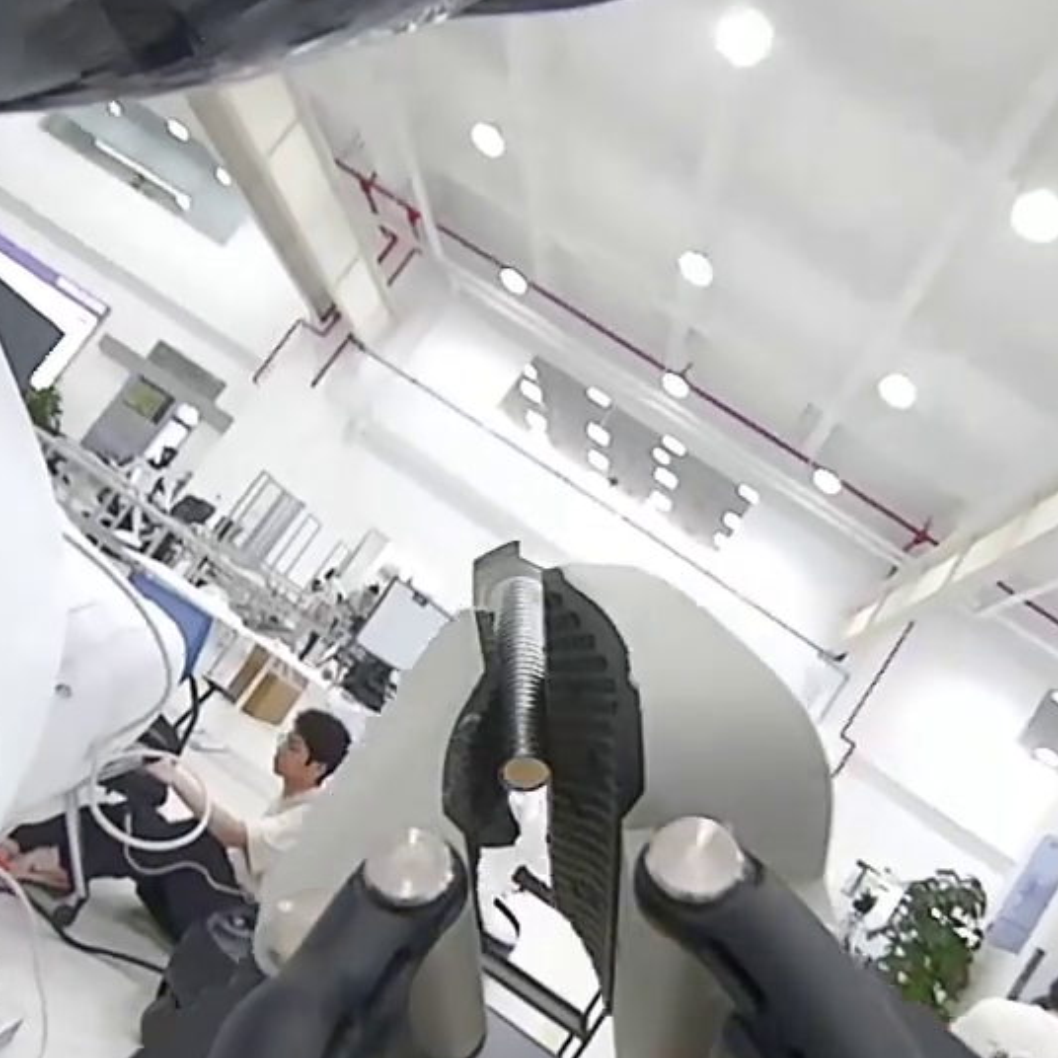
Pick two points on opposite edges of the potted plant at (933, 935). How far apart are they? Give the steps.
Real span ≈ 51.2 cm
Edges: (888, 915), (976, 956)
Apparent span = √((976 - 888)² + (956 - 915)²) = 97 px
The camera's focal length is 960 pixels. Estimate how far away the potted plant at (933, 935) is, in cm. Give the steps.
Distance from the camera = focal length × real span / apparent span = 960 × 51.2 / 97 = 506.7 cm
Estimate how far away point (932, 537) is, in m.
8.096
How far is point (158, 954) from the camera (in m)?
3.289
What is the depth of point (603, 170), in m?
6.355
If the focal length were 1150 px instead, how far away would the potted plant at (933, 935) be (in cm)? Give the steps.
Distance from the camera = focal length × real span / apparent span = 1150 × 51.2 / 97 = 607.0 cm
